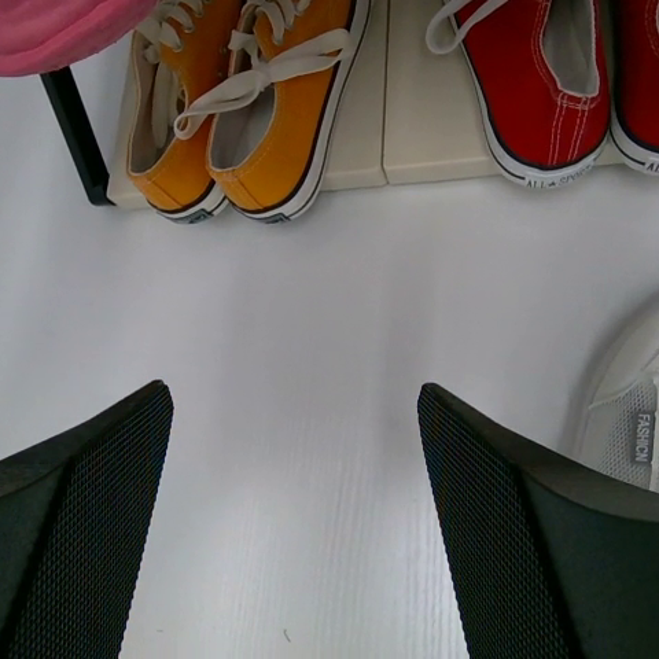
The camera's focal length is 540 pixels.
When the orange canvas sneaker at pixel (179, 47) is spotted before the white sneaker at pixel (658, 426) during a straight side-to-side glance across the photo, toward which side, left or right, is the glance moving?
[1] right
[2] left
[1] right
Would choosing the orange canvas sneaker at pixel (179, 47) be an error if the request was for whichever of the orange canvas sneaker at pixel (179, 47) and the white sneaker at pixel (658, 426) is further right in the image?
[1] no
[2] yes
[2] yes
